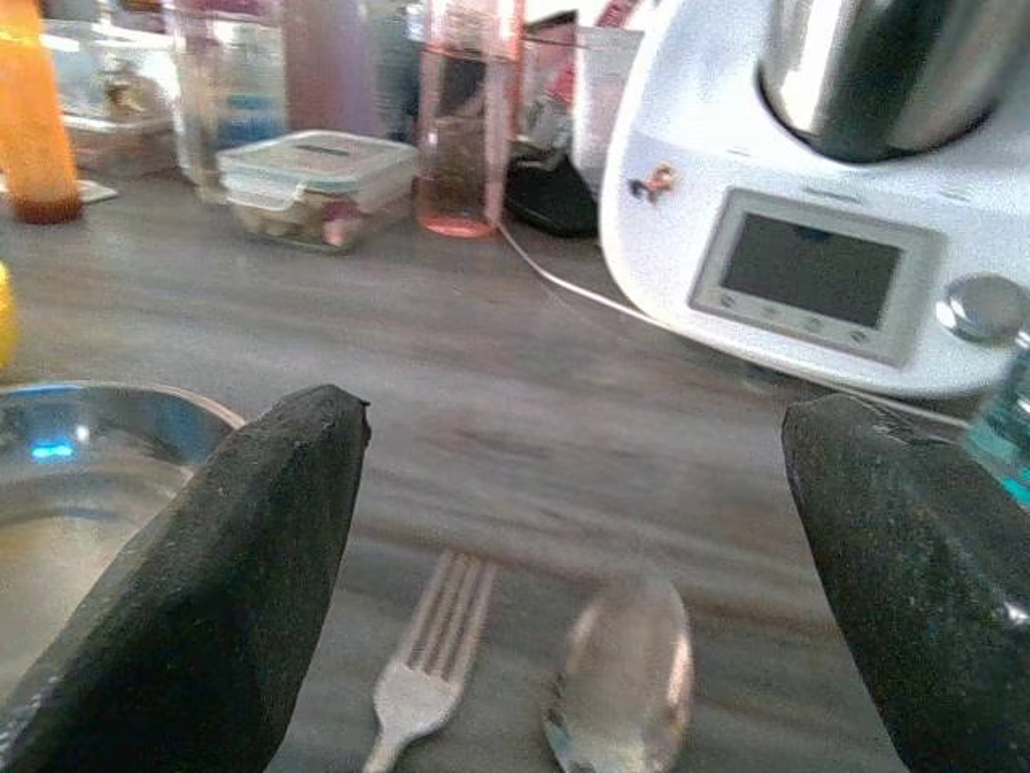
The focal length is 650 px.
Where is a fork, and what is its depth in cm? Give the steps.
Position in the image: (422, 661)
Endpoints: (395, 651), (464, 686)
Span in the image = √((464 − 395)² + (686 − 651)²) = 77 px
True span ≈ 2.4 cm
Depth = focal length × true span ÷ span in the image = 650 × 2.4 ÷ 77 = 20.3 cm
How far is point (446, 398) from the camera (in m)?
0.333
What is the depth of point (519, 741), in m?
0.180
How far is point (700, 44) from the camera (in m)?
0.444
